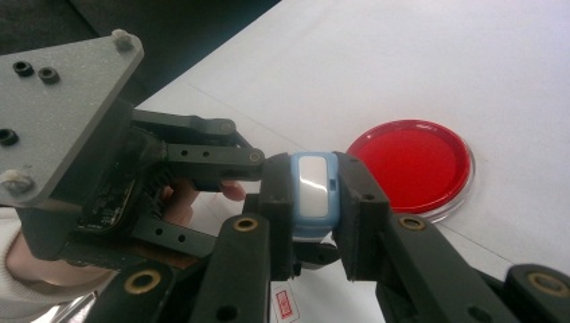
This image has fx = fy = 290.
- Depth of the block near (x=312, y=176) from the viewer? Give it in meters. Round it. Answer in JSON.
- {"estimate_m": 0.09}
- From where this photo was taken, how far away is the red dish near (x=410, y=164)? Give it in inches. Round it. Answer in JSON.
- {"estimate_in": 7}
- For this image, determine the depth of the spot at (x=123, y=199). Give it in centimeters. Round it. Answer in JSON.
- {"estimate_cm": 12}
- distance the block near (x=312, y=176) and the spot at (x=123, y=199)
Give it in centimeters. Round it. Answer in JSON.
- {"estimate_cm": 8}
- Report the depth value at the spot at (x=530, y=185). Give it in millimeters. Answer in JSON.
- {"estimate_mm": 161}
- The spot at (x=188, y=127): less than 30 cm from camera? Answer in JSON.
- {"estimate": true}
